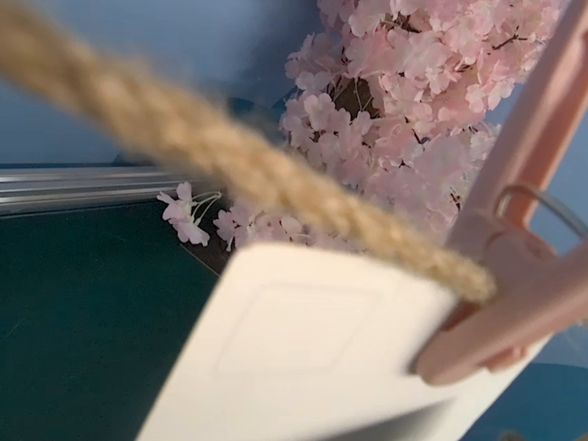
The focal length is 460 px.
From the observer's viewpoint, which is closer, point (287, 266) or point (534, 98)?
point (287, 266)

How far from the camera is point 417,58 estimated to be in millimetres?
451

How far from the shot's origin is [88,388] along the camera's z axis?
471 millimetres

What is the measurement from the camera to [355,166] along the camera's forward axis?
0.510 meters

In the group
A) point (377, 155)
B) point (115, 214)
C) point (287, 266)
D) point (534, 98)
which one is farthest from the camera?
point (115, 214)

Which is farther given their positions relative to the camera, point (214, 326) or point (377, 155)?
point (377, 155)

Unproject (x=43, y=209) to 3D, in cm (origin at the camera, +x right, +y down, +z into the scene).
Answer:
(-30.5, -1.4, 55.5)

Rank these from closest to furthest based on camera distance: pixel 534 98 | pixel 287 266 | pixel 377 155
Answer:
1. pixel 287 266
2. pixel 534 98
3. pixel 377 155

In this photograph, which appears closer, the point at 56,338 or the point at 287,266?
the point at 287,266

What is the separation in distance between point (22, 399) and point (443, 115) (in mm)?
501

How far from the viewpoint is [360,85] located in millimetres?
506

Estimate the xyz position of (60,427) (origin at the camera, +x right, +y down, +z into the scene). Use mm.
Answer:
(-213, 174, 435)

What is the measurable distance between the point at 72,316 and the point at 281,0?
1.334 ft

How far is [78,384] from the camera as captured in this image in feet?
1.535

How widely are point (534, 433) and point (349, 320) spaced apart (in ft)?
2.703

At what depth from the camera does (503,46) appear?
0.495m

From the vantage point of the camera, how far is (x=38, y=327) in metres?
0.475

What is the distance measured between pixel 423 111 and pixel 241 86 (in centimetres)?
24.1

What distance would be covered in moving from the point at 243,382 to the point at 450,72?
48.9 cm

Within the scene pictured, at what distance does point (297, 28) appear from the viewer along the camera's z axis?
1.897ft

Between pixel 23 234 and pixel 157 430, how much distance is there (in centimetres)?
54.2

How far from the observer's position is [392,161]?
49.4 cm

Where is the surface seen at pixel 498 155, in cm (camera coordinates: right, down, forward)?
(3.9, -1.2, 8.9)
